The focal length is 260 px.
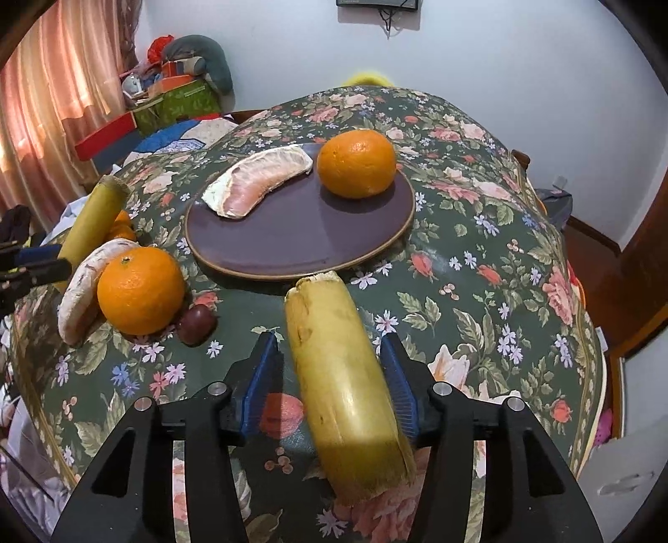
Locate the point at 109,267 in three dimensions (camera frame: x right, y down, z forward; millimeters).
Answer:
(-141, -6, 124)

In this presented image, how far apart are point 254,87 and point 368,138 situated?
1.59 m

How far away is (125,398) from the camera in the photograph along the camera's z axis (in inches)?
4.08

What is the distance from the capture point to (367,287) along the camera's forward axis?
0.516 ft

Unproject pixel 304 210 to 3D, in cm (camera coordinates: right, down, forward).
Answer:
(-1.8, -5.6, 21.2)

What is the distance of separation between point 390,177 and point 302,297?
129mm

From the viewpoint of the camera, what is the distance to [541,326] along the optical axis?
0.15 meters

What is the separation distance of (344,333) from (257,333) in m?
0.06

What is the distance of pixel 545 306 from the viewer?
0.520ft

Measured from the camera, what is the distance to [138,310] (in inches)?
4.69

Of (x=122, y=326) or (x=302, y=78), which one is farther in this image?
(x=302, y=78)

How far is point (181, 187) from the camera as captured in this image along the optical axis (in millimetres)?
245

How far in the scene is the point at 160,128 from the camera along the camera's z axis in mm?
1151

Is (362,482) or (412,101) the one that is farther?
(412,101)

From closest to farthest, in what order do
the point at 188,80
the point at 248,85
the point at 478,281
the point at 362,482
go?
the point at 362,482
the point at 478,281
the point at 188,80
the point at 248,85

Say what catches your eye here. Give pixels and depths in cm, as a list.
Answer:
- orange [357,163]: 17.8 cm
- dark floral cloth [480,272]: 17.4 cm
- pomelo segment [259,184]: 22.1 cm
- brown plate [292,234]: 19.4 cm
- small dark fruit [195,324]: 13.1 cm

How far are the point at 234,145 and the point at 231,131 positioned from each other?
0.547 ft

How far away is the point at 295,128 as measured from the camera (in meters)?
0.46
